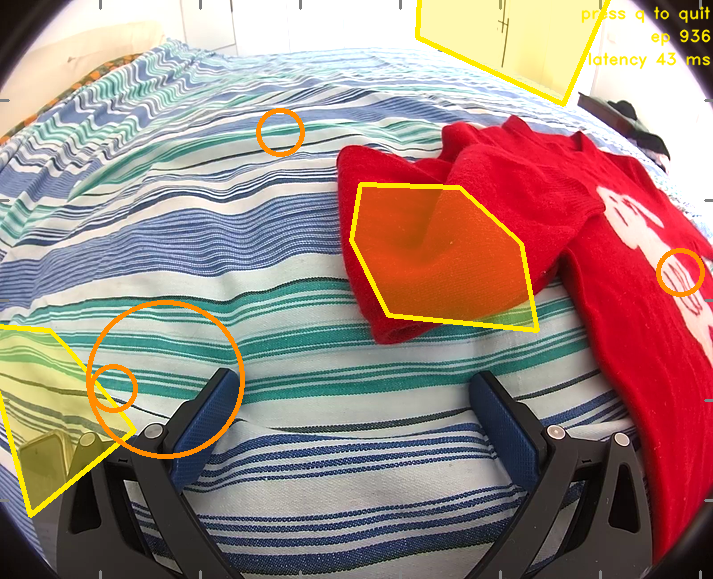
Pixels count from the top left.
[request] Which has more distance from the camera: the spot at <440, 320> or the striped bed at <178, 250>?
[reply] striped bed at <178, 250>
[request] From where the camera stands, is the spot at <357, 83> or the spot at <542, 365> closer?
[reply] spot at <542, 365>
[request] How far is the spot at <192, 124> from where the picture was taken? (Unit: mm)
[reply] 255
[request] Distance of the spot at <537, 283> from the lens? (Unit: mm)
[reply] 101
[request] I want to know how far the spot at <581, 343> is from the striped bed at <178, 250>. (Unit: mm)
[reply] 202
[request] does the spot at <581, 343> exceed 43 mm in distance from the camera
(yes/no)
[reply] yes
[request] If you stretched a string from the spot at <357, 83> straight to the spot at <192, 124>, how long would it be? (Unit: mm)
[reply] 262
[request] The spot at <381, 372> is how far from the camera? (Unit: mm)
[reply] 95
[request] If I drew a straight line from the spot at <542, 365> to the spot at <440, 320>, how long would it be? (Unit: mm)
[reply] 51
